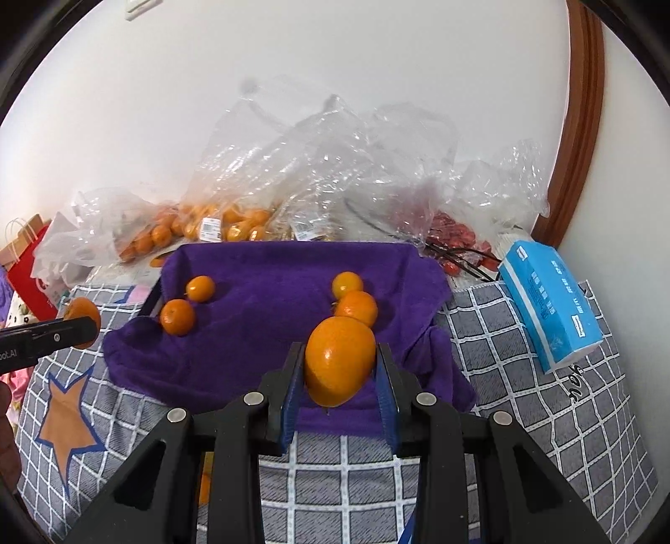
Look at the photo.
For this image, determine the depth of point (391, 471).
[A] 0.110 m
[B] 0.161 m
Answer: [B]
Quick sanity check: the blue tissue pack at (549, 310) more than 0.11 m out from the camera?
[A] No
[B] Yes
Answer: [B]
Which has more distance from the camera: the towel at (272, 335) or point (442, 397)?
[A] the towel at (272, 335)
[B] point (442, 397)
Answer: [A]
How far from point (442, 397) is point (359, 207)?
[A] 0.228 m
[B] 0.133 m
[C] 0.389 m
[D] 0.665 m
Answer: [A]
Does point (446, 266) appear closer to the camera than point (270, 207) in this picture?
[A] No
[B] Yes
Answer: [B]
